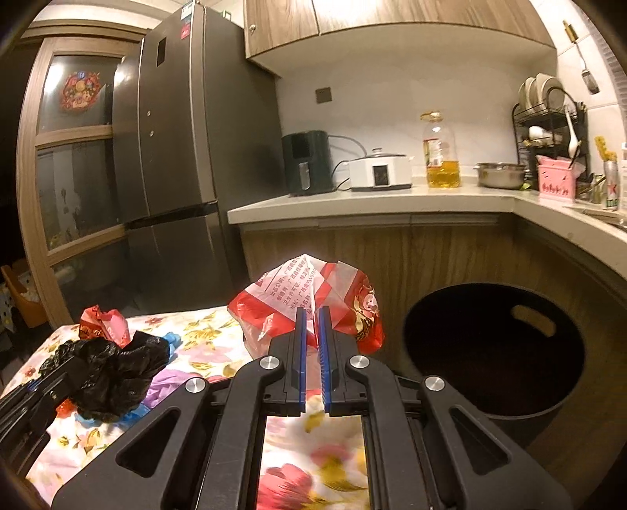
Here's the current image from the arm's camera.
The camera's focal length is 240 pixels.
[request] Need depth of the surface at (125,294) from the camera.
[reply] approximately 109.5 centimeters
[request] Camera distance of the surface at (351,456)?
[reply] approximately 15.9 centimeters
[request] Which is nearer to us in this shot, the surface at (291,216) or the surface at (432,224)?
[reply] the surface at (432,224)
